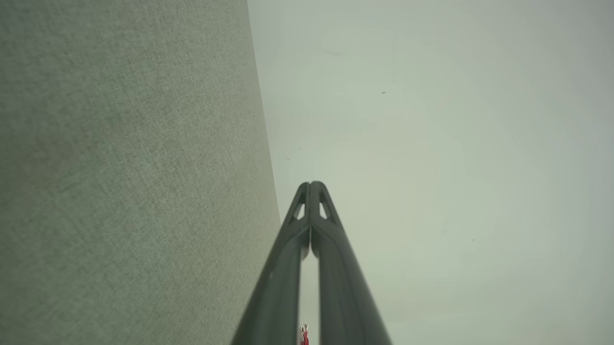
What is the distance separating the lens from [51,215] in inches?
4.38

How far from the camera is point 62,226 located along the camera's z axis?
0.375ft

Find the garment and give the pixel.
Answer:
[304,336]
